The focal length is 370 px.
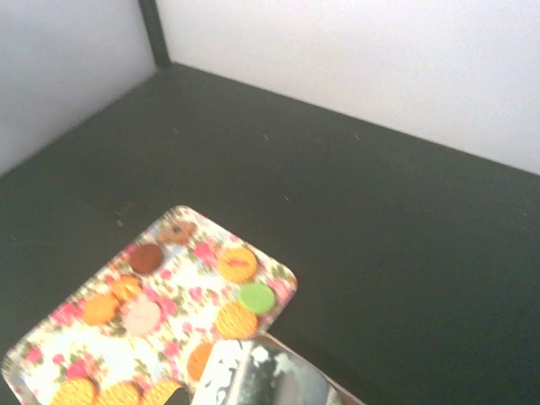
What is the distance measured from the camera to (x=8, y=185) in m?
0.591

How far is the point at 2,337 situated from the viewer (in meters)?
0.409

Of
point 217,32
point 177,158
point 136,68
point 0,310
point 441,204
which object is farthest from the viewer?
point 136,68

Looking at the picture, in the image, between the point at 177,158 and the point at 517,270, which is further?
the point at 177,158

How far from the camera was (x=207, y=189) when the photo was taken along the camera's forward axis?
56.6cm

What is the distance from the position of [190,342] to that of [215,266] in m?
0.102

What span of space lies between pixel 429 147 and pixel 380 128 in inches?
3.29

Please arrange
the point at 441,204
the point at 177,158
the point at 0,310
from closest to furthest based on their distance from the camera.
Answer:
the point at 0,310 → the point at 441,204 → the point at 177,158

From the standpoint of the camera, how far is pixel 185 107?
0.723 meters

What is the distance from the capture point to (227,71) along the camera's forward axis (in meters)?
0.807

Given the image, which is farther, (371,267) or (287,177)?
(287,177)

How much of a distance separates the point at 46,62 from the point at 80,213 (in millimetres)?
350

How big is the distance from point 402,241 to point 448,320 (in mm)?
109

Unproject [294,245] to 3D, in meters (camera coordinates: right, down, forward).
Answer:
(0.031, 0.057, 0.493)

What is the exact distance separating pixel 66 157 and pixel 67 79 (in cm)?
20.0

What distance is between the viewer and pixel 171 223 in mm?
510

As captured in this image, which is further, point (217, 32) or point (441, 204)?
point (217, 32)

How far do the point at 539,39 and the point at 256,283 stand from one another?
1.494 ft

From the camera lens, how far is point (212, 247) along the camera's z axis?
489mm

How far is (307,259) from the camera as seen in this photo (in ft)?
1.566

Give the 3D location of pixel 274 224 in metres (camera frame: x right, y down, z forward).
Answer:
(0.005, 0.030, 0.517)

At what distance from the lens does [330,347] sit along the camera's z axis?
402 mm

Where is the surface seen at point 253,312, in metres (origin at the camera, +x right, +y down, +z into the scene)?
(-0.019, 0.124, 0.411)
